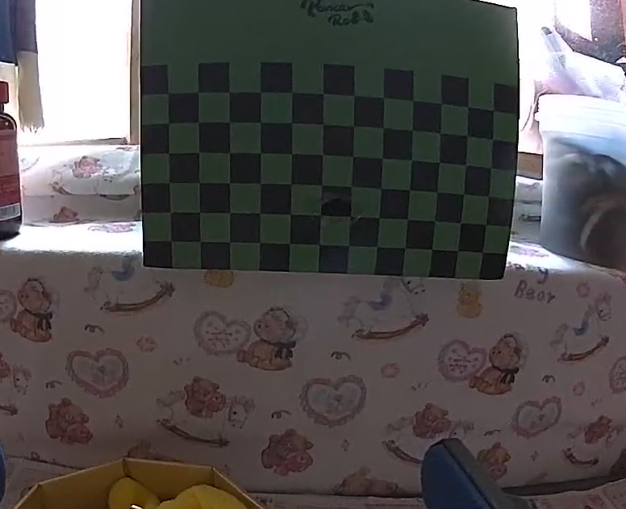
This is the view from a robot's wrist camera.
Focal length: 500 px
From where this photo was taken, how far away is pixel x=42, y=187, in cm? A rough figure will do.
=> 33 cm.
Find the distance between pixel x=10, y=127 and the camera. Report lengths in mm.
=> Pixel x=10, y=127 sits about 265 mm away.
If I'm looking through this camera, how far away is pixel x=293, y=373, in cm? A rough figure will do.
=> Its depth is about 26 cm.
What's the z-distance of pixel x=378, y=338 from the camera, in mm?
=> Around 262 mm.
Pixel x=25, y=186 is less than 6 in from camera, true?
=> No.
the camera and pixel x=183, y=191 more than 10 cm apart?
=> Yes.
